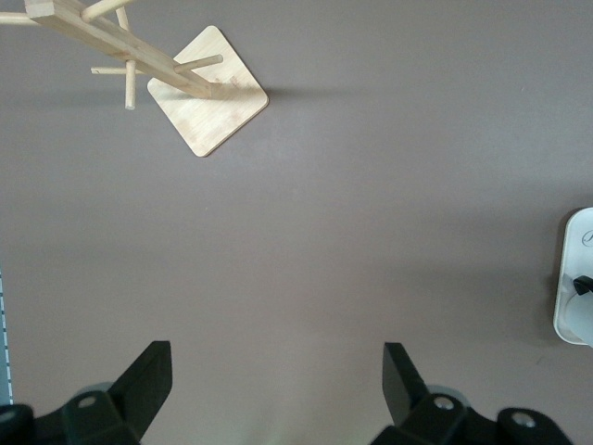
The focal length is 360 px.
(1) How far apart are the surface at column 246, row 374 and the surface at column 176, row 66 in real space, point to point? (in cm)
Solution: Roughly 53.8cm.
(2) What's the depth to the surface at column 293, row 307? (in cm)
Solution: I'd estimate 64.6cm.
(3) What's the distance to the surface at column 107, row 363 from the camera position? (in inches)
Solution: Roughly 28.6in.
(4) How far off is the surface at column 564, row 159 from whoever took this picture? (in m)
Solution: It's roughly 0.545m from the lens.
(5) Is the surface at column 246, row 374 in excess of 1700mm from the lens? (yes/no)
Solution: No
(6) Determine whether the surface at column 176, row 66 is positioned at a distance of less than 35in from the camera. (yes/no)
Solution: Yes
